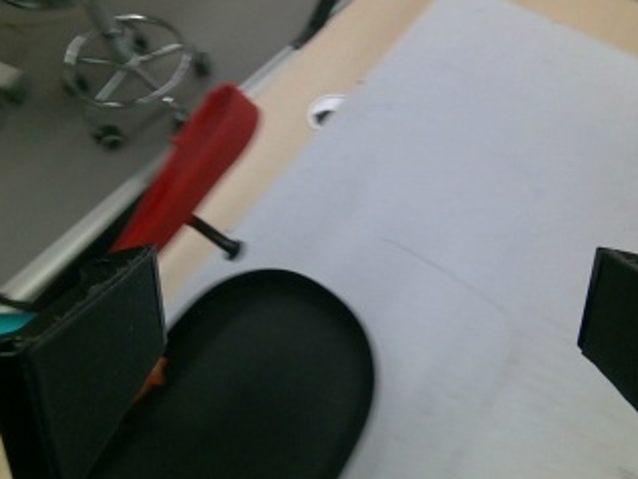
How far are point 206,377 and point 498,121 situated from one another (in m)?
0.344

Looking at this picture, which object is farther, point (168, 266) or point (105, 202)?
point (105, 202)

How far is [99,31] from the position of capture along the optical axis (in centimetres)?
103.6

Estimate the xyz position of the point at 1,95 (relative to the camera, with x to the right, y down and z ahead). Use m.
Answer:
(-0.902, -0.409, 1.250)

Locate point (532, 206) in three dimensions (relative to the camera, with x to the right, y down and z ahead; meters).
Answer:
(0.186, -0.029, 0.375)

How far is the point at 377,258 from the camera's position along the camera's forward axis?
35.8 cm

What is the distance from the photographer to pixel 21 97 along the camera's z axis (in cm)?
124.7

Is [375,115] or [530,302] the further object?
[375,115]

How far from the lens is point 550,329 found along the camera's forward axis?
33.2cm

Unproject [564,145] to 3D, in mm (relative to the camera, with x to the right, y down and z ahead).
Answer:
(229, -87, 400)

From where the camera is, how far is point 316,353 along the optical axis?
0.326 m

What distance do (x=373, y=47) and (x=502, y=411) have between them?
367mm

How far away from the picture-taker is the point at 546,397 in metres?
0.312

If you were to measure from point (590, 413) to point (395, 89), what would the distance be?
1.060ft

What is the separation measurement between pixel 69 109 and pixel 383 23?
1086 millimetres

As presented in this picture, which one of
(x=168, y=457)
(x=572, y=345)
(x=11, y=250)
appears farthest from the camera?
(x=11, y=250)

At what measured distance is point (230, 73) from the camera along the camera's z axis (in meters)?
1.275

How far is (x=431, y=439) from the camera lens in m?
0.302

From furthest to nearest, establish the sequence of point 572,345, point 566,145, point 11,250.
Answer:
1. point 11,250
2. point 566,145
3. point 572,345

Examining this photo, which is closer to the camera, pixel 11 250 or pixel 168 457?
pixel 168 457

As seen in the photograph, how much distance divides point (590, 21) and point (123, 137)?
3.585ft

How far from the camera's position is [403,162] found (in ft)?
1.297

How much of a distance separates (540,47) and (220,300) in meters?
0.413
